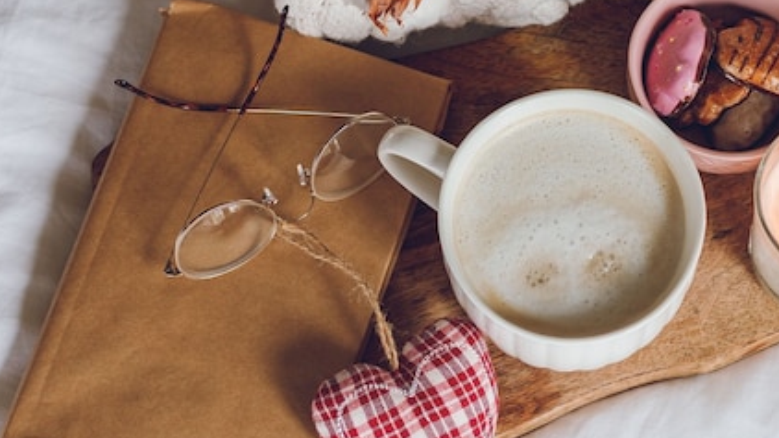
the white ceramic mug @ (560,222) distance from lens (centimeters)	82.2
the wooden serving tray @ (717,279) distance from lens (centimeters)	87.8
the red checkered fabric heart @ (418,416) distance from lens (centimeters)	82.3
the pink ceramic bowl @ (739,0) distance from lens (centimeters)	88.8
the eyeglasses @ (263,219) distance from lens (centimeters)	86.6
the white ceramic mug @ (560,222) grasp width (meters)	0.119
